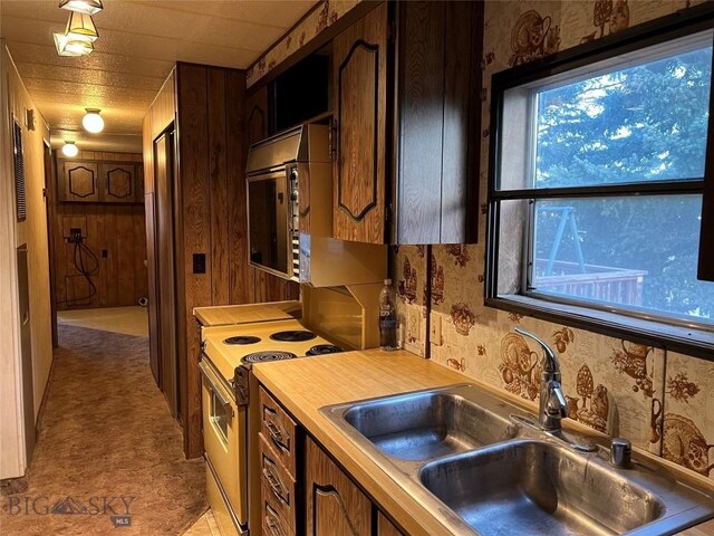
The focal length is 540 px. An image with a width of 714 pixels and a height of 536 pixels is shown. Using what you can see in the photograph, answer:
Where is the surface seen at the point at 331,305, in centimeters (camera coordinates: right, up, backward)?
(-12, -18, -257)

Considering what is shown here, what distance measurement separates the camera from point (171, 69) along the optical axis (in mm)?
3160

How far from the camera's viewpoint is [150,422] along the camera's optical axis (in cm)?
375

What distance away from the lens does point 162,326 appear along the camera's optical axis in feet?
13.5

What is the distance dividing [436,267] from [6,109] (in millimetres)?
2397

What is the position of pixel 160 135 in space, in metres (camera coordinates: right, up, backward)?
(-1.38, 0.93, -3.78)

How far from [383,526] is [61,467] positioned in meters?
2.64

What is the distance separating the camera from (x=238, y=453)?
83.4 inches

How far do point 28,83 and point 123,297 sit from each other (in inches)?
204

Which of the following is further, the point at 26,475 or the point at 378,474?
the point at 26,475

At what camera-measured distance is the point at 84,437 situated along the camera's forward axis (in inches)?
138

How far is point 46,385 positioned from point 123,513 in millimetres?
2139

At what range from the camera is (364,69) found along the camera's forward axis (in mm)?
1753

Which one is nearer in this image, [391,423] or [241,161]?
[391,423]

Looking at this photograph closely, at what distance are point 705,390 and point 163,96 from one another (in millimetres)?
3428

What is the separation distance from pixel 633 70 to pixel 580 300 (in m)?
0.62

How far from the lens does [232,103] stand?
10.4 ft

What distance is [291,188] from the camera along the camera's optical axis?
2.15 metres

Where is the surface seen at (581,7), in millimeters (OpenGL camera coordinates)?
(572, 663, -1374)

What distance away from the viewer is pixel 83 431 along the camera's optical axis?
3596 millimetres

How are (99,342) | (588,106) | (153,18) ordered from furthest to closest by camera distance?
(99,342), (153,18), (588,106)

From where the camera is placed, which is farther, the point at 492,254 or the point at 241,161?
the point at 241,161

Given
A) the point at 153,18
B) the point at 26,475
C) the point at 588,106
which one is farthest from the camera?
the point at 26,475
